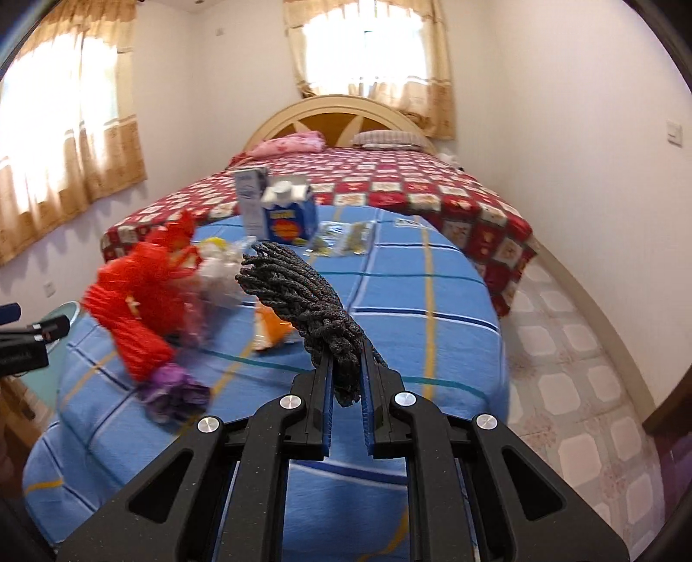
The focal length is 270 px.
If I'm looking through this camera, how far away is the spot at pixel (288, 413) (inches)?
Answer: The distance between the lens and the spot at pixel (288, 413) is 2.7 in.
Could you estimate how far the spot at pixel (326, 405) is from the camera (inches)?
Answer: The spot at pixel (326, 405) lies at roughly 3.0 in from the camera.
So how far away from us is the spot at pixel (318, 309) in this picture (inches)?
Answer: The z-distance from the camera to the spot at pixel (318, 309) is 5.0 in.
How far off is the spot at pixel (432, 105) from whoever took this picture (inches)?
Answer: The depth of the spot at pixel (432, 105) is 77.9 in.
